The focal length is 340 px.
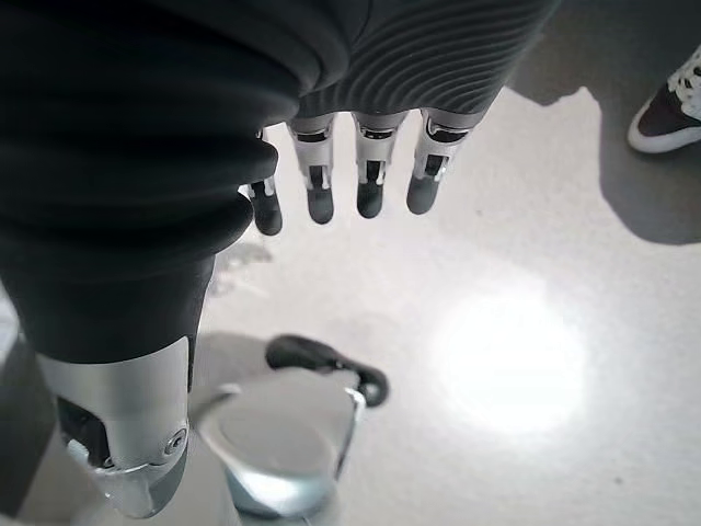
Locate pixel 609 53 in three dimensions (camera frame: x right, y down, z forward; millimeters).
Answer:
(408, -330, 516)

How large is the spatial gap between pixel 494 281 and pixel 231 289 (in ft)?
1.316

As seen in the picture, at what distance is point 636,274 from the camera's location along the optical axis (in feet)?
1.534

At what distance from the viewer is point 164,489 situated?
6.8 centimetres

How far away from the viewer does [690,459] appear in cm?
42.5

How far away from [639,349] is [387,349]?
33.8 centimetres

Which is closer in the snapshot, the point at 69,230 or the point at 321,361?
the point at 69,230

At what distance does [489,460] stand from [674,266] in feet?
1.215

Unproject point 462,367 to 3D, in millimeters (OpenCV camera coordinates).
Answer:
(166, 145, 478)

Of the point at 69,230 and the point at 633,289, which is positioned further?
the point at 633,289

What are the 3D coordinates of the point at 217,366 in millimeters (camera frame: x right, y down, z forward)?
(-199, 156, 521)

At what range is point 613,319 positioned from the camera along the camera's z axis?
1.516 feet

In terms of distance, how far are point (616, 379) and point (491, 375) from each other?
0.160m

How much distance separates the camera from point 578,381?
0.456 m

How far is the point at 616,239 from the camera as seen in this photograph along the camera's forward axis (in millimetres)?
477

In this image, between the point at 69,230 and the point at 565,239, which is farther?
the point at 565,239

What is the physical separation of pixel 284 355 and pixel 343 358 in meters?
0.087

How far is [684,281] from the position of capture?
18.06 inches

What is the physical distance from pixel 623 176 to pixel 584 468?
0.408 m

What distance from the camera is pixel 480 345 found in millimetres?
479

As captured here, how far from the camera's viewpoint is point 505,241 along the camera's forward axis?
49.5cm
